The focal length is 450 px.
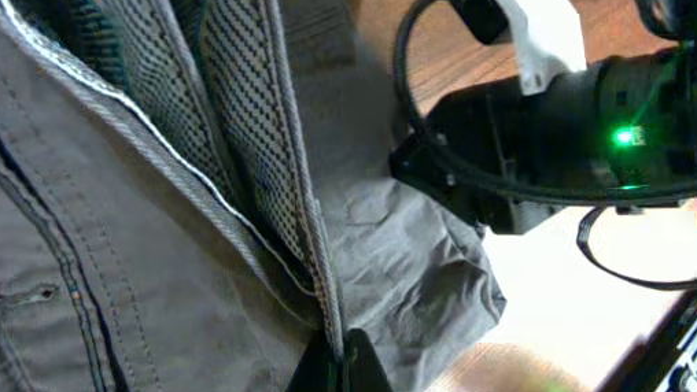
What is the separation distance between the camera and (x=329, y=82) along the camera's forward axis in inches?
10.60

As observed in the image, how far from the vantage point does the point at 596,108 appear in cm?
17.5

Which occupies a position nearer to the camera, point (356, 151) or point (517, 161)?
point (517, 161)

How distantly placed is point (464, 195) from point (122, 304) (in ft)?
0.57

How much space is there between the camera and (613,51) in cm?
39.3

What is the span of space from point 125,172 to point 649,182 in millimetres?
224

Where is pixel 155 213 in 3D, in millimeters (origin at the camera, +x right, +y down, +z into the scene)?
(-95, 8, 217)

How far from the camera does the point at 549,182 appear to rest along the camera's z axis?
0.639 ft

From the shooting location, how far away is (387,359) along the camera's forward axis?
28.4 cm

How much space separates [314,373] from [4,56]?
0.656 feet

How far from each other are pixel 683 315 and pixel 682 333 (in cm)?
2.5

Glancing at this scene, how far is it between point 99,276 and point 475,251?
0.23m

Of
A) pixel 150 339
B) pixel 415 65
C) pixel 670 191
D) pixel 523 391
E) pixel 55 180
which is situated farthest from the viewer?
pixel 523 391

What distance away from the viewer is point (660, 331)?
446 millimetres

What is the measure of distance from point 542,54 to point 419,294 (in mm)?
163

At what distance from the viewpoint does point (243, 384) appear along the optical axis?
23.9 cm

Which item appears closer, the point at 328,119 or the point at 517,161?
the point at 517,161

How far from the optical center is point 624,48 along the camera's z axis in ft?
1.31

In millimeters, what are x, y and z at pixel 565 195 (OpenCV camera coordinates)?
(85, 0, 175)

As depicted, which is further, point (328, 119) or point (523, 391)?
point (523, 391)

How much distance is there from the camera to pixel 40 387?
0.20 metres

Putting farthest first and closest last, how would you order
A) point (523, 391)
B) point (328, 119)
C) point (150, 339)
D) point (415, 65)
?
point (523, 391) → point (415, 65) → point (328, 119) → point (150, 339)

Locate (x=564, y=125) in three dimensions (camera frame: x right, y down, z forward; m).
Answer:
(0.089, -0.029, 0.184)
